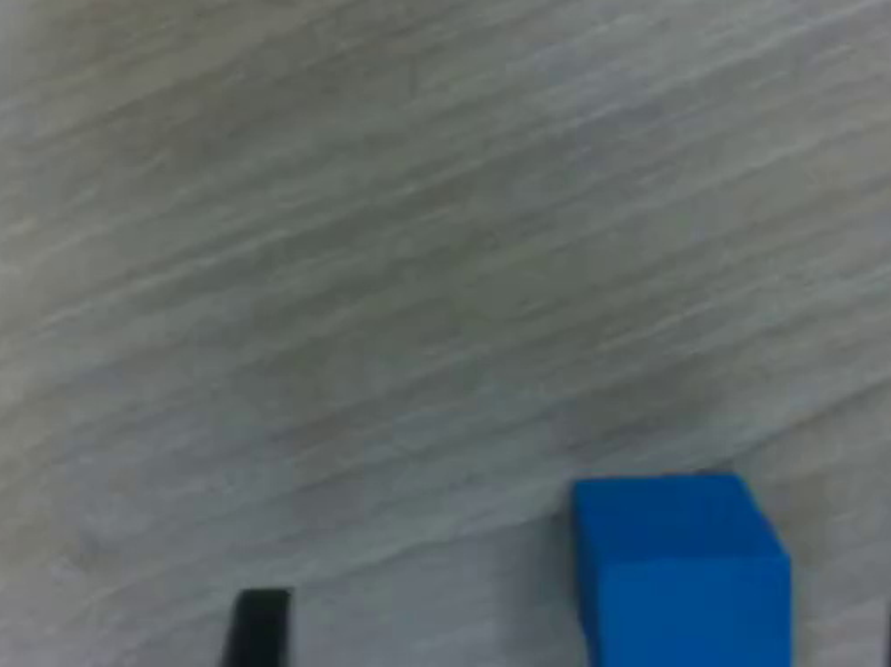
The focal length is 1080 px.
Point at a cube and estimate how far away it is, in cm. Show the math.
Pixel: (680, 561)
Edge pixels: (577, 571), (790, 571)
Size in pixels = 790 - 577 = 213 px
Physical size: about 3.0 cm
Distance = focal length * physical size / size in pixels = 1080 * 3.0 / 213 = 15.2 cm
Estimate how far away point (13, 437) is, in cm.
17.5
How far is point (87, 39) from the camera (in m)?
0.160
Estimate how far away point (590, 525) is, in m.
0.157
